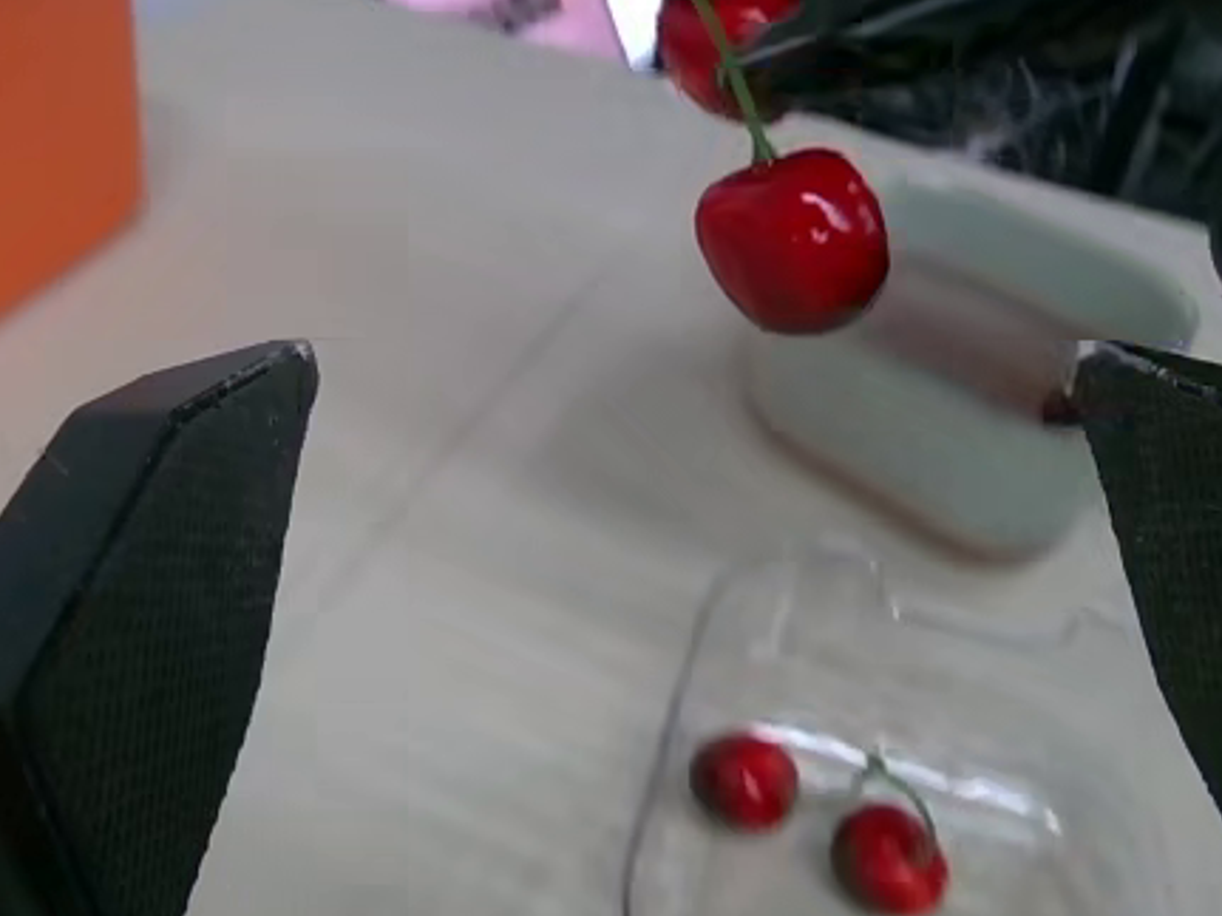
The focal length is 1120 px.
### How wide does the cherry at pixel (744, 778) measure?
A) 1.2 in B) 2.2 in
A)

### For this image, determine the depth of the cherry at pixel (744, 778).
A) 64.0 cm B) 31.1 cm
B)

